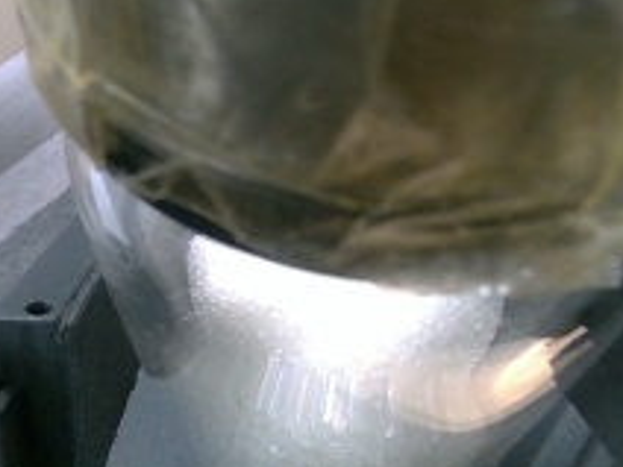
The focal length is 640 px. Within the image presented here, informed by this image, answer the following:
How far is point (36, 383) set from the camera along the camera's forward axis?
0.07 m

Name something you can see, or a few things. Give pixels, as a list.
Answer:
- clear jar (351,145)

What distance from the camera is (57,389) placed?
7.5cm

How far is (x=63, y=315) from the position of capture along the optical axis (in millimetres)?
74

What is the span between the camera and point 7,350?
0.07 m
